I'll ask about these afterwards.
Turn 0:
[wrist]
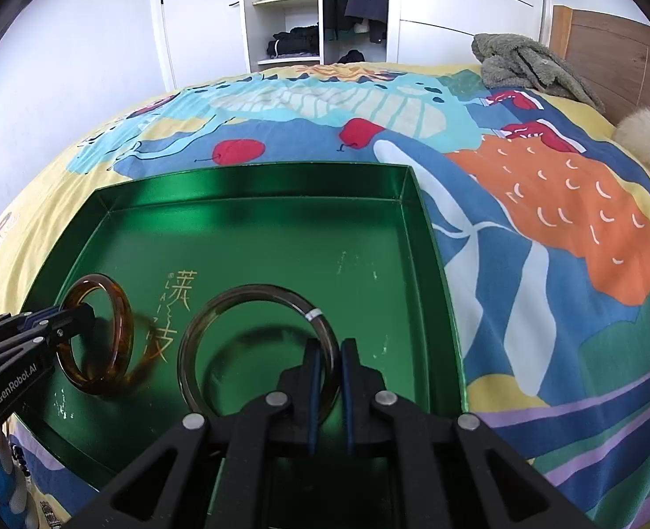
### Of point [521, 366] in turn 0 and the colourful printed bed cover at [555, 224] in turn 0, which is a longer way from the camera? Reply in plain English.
The colourful printed bed cover at [555, 224] in turn 0 sits farther back.

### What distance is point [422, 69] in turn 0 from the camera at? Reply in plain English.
It's about 27.0 in away.

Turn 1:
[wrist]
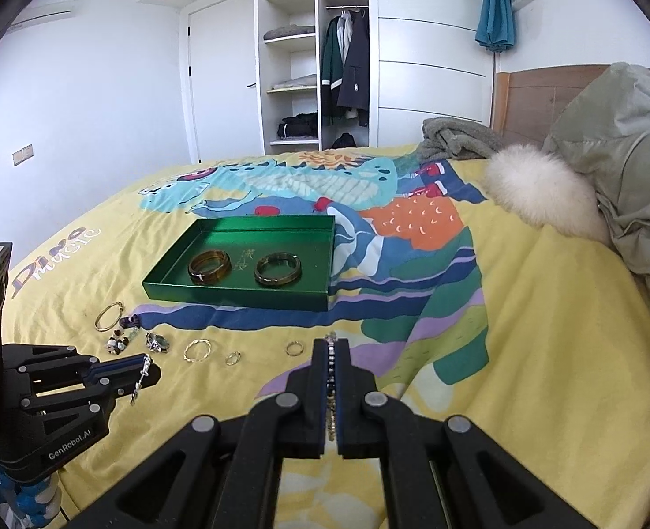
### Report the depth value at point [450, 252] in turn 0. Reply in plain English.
I'd estimate 6.2 in.

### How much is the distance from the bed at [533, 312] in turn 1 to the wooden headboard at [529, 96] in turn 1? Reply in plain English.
Around 42.4 in, point to point.

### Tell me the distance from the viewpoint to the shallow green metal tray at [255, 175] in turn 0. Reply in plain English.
That's 7.6 in.

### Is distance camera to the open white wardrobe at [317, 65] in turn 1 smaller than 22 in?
no

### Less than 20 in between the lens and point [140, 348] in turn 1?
yes

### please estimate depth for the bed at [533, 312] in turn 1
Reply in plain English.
Roughly 7.1 in from the viewpoint.

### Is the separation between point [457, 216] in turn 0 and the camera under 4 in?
no

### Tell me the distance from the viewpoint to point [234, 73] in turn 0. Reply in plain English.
It's roughly 63.7 in from the lens.

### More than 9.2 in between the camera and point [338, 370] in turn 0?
no

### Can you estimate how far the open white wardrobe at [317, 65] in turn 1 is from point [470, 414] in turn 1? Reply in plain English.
Approximately 71.7 in.

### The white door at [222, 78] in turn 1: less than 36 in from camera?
no

